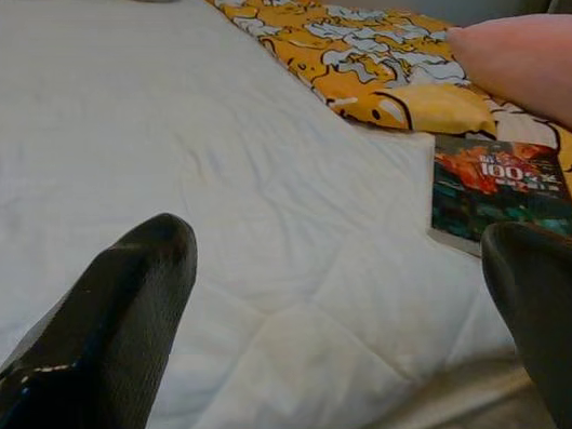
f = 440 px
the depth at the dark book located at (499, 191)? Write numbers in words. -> eighteen inches
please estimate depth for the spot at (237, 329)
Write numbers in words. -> twelve inches
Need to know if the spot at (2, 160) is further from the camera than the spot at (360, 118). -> no
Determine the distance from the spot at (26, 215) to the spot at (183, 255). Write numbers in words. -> thirteen inches
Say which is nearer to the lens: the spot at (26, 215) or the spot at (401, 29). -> the spot at (26, 215)
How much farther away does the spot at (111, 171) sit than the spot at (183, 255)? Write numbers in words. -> thirteen inches
